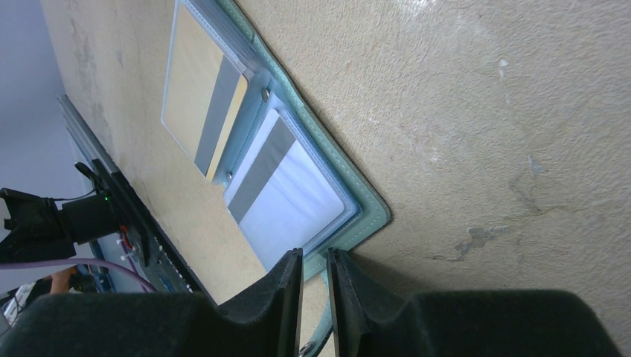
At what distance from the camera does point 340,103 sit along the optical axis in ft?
0.414

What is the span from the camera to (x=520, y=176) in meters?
0.088

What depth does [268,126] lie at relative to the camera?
5.83 inches

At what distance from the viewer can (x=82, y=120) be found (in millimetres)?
541

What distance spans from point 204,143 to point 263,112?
54mm

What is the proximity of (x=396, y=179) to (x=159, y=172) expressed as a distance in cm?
27.3

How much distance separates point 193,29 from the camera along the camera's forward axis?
0.153m

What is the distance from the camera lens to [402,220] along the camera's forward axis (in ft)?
0.399

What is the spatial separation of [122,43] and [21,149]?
0.524 m

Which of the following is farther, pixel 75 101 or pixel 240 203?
pixel 75 101

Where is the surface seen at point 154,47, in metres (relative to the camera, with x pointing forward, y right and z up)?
(0.235, -0.122, 0.099)

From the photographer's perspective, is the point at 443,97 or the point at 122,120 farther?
the point at 122,120

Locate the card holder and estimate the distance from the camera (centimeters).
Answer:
(370, 212), 12.8 centimeters

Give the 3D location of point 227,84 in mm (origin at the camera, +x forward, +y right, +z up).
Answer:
(148, -43, 45)

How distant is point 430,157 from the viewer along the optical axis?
0.347 feet

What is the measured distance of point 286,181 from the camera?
15.1 centimetres

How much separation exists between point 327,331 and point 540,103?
147 mm

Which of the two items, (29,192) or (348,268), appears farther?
(29,192)
